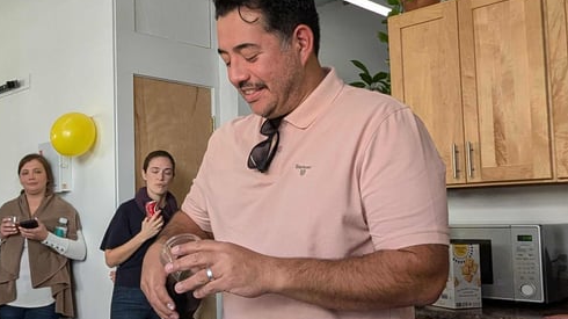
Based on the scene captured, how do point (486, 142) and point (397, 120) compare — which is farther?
point (486, 142)

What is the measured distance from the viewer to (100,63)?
12.7 ft

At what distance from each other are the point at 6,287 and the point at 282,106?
3.06 meters

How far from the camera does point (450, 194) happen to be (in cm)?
354

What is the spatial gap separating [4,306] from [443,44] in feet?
9.56

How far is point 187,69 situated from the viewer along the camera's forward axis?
4.26 m

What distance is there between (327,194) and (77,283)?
10.5ft

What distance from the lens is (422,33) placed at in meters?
3.31

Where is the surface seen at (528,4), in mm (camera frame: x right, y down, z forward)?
(1032, -673, 2993)

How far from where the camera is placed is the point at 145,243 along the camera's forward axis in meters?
3.27

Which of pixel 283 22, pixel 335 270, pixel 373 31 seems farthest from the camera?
pixel 373 31

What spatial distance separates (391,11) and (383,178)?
2.79 meters

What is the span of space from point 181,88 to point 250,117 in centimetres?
293

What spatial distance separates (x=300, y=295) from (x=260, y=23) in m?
0.51

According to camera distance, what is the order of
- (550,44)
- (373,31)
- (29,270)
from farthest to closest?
(373,31), (29,270), (550,44)

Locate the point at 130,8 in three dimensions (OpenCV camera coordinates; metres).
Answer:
(-0.99, -0.96, 3.91)

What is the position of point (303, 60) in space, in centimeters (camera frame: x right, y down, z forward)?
(3, -19, 124)

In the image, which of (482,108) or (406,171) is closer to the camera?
(406,171)

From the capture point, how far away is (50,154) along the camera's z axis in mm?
4173

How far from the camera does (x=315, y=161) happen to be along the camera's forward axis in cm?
117

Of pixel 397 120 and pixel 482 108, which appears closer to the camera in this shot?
pixel 397 120

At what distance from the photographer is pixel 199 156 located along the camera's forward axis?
428 cm

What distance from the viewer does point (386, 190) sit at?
108 cm
